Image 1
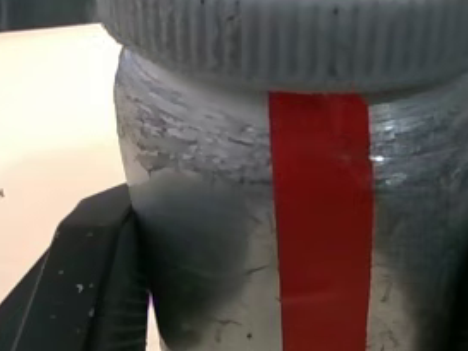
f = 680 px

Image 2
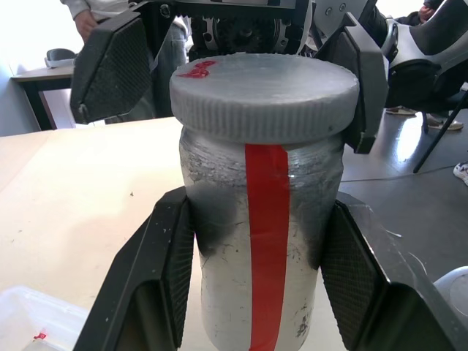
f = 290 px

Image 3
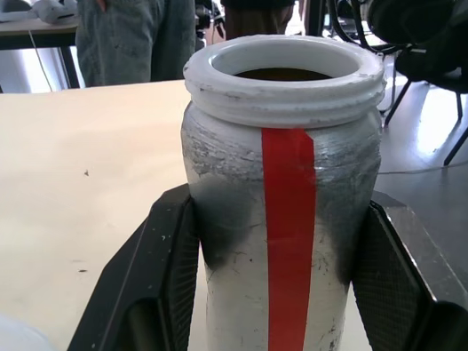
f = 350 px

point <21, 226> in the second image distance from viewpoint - 34.1 centimeters.
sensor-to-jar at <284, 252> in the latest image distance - 7.1 centimeters.
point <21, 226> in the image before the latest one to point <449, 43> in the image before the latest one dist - 51.3 centimeters.
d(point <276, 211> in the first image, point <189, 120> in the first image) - 1.3 centimeters.
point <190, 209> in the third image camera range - 8.0 centimeters.
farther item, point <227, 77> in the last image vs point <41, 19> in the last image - Point <41, 19> in the last image.
